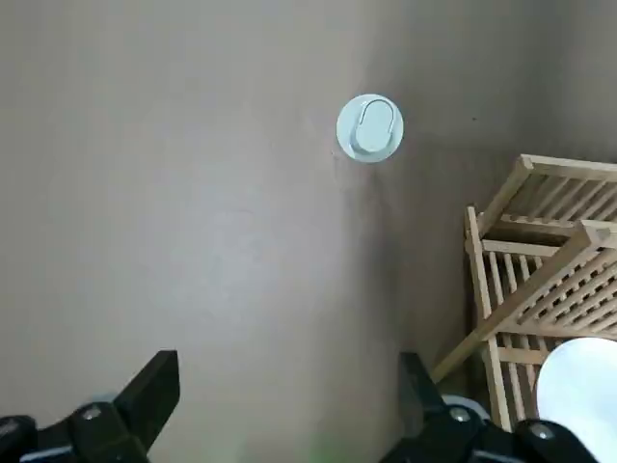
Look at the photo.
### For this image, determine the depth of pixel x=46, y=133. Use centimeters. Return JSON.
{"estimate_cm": 55}

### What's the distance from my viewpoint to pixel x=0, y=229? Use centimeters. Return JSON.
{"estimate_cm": 59}

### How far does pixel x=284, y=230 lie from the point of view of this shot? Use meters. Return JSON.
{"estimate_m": 0.58}

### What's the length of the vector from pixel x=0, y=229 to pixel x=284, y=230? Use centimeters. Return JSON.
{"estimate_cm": 45}

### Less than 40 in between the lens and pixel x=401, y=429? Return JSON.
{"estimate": true}

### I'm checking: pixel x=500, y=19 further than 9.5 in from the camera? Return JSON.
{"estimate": true}

